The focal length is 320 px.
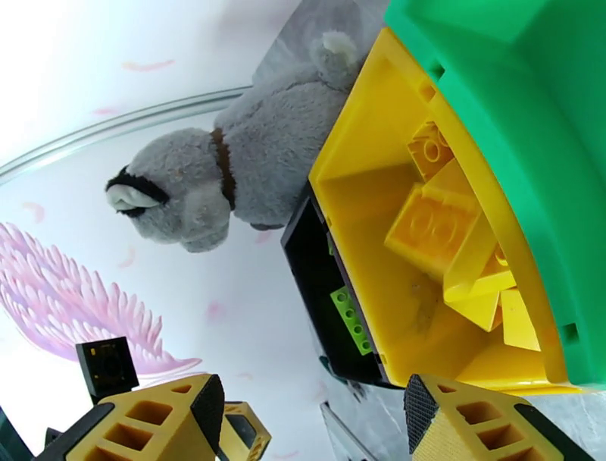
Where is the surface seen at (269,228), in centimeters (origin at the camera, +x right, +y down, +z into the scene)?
(-4.0, -0.4, 29.9)

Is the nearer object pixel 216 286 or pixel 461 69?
pixel 461 69

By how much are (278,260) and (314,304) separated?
37.2cm

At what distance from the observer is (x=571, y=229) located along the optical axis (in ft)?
0.225

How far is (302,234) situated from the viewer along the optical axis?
28.9 centimetres

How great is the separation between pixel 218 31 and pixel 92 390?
1.290 feet

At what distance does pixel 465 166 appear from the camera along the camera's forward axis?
92mm

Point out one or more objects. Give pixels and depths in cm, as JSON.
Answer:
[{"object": "plush husky", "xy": [242, 152], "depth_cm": 24.2}]

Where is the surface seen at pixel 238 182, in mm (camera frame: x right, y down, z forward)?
(-59, -40, 252)

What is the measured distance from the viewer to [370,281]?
0.182 meters

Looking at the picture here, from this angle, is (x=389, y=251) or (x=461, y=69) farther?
(x=389, y=251)

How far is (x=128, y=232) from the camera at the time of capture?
544mm

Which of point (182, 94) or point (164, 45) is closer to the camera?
point (164, 45)

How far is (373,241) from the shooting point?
0.191 metres

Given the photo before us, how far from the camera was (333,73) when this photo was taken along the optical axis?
223 mm

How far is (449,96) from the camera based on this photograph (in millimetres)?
86

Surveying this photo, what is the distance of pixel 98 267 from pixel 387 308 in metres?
0.583

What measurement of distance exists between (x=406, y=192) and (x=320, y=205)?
6.0 cm
